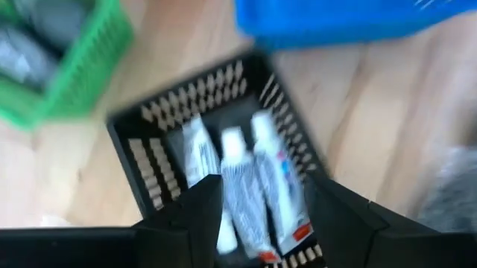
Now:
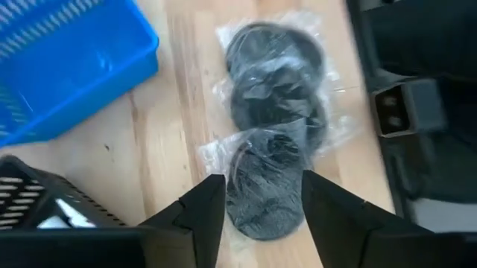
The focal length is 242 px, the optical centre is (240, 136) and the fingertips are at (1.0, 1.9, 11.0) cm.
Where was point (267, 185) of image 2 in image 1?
out of view
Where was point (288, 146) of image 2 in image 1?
out of view
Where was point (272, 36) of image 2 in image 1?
out of view
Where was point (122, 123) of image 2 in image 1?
[342, 72]
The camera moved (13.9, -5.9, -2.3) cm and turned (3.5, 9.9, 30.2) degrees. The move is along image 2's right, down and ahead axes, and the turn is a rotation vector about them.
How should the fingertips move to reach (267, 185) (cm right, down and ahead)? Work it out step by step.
Same point in image 1: out of view, so can't triangulate
Depth ≈ 22.4 cm
Right of the camera = (x − centre x) × depth / focal length = (267 − 240) × 22.4 / 242 = 2.5 cm
Down from the camera = (y − centre y) × depth / focal length = (185 − 136) × 22.4 / 242 = 4.5 cm
From the fingertips = (right, down, depth) − fingertips = (2.5, 4.5, 22.4) − (1.0, 1.9, 11.0) = (1.5, 2.6, 11.4) cm
Is that point where the fingertips would close? no
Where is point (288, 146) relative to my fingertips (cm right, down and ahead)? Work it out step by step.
Same point in image 1: out of view, so can't triangulate
Depth ≈ 22.7 cm
Right of the camera = (x − centre x) × depth / focal length = (288 − 240) × 22.7 / 242 = 4.5 cm
Down from the camera = (y − centre y) × depth / focal length = (146 − 136) × 22.7 / 242 = 0.9 cm
From the fingertips = (right, down, depth) − fingertips = (4.5, 0.9, 22.7) − (1.0, 1.9, 11.0) = (3.5, -1.0, 11.7) cm
Is that point where the fingertips would close? no
